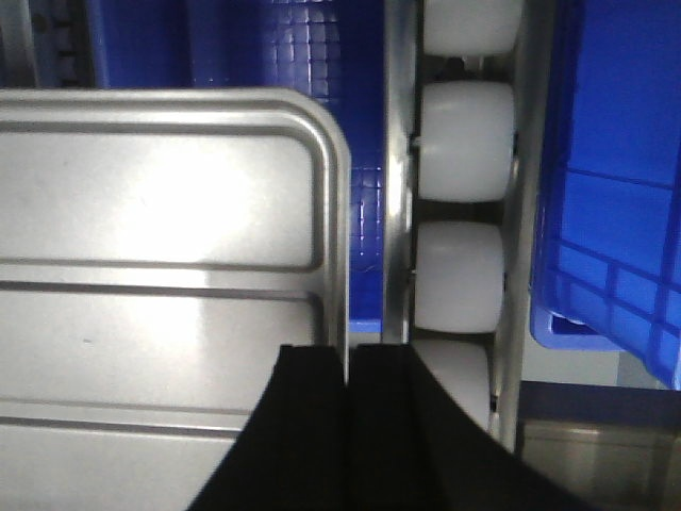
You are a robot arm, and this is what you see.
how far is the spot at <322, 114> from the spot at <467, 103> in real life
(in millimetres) 36mm
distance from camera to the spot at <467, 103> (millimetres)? 128mm
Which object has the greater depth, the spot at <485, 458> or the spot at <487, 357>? the spot at <487, 357>
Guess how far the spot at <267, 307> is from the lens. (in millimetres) 138mm
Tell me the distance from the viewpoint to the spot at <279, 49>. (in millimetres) 666mm
